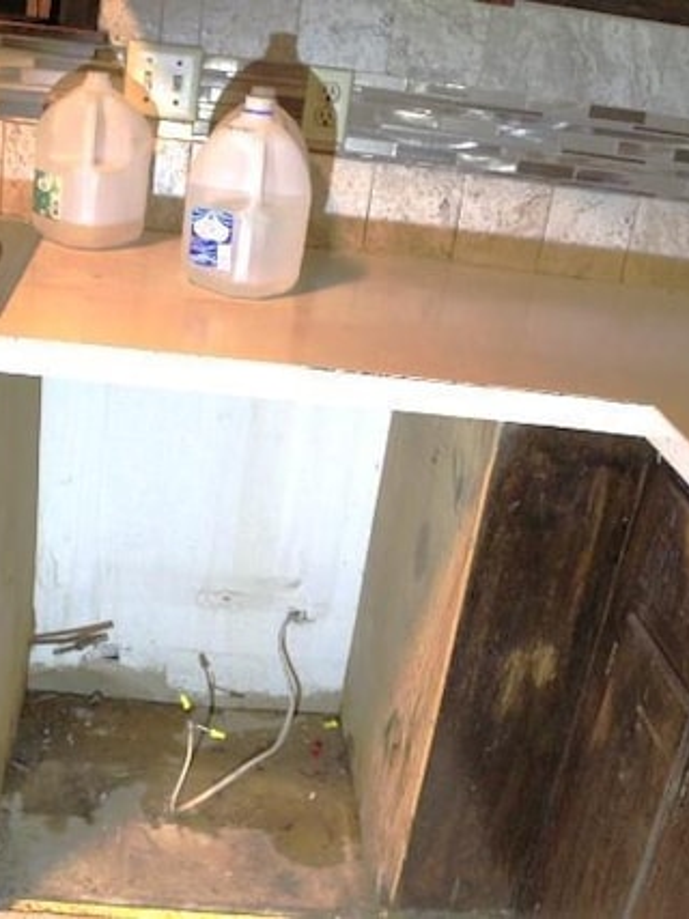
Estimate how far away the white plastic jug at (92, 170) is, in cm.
159.1
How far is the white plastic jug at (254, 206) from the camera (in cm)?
149.9
